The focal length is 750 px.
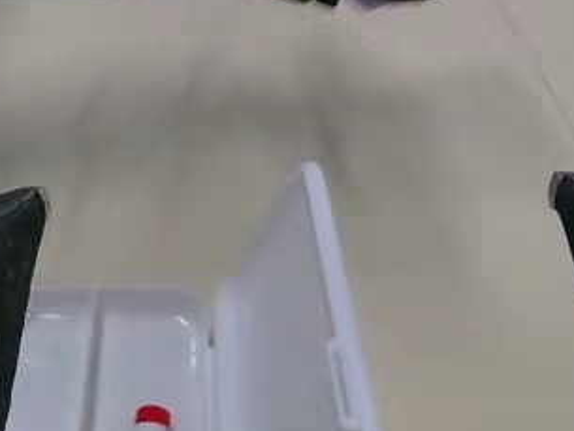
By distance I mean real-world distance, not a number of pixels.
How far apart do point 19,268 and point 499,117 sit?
40.1 centimetres

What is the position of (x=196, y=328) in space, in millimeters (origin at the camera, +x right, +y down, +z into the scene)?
(-38, 47, 317)

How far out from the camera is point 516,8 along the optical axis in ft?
1.810

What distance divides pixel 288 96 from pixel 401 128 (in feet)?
0.224

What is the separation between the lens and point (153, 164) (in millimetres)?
385

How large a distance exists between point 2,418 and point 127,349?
226 millimetres

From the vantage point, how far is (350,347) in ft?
0.674

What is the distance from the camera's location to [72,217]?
35.5cm

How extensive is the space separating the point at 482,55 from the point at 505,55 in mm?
16

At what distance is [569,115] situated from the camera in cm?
46.3

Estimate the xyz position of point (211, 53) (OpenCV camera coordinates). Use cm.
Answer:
(-4.7, -10.2, 46.0)

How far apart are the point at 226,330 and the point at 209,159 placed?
0.111 meters

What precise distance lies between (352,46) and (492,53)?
9.6cm

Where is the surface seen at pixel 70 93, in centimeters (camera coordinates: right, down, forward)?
(-12.5, -7.1, 42.1)

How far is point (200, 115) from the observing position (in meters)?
0.417

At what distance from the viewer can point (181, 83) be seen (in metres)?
0.437

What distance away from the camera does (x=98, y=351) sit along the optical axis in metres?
0.303

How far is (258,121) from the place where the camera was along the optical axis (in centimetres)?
42.0
